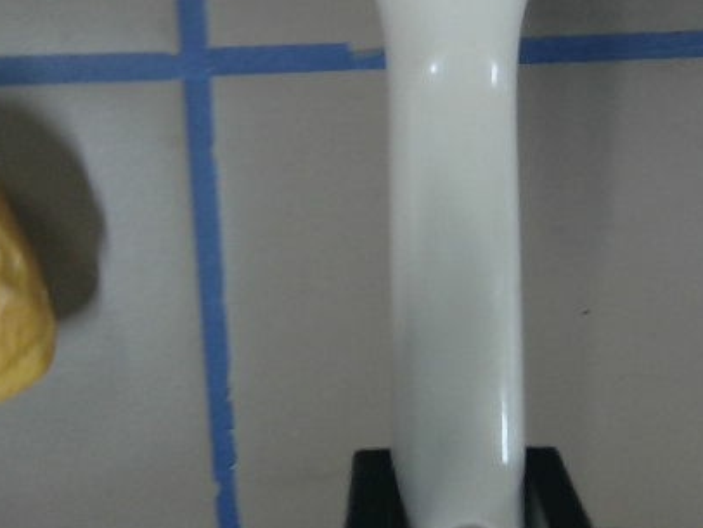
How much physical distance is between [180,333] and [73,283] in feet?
0.145

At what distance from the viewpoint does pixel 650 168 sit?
31.2cm

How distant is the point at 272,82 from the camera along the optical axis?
0.287 metres

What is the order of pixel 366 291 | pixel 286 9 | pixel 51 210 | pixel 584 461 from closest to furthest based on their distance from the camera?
pixel 286 9 < pixel 51 210 < pixel 366 291 < pixel 584 461

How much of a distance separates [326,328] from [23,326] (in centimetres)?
11.0

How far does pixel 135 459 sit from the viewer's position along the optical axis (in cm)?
34.0

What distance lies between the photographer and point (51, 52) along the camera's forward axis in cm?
27.7

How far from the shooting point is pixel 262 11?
0.277 metres

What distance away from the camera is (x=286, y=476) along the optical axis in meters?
0.350

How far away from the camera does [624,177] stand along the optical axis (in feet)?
1.025

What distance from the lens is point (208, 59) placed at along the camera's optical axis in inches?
11.10

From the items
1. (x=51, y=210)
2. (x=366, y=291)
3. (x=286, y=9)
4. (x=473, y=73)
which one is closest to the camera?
(x=473, y=73)

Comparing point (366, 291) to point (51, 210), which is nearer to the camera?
point (51, 210)

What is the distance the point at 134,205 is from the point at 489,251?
0.201m

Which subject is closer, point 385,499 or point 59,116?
point 385,499

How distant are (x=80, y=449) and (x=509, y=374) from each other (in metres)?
0.251

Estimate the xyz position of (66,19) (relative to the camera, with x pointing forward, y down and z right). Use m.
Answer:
(0.273, -0.083, -0.097)

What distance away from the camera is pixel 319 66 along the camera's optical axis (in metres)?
0.286

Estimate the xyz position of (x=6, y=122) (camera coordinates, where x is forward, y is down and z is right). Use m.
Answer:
(0.285, -0.050, -0.121)

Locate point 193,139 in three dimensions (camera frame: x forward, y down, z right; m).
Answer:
(0.292, -0.045, -0.057)

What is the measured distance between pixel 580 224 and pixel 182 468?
0.192m

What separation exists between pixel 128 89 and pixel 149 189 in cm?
3.7
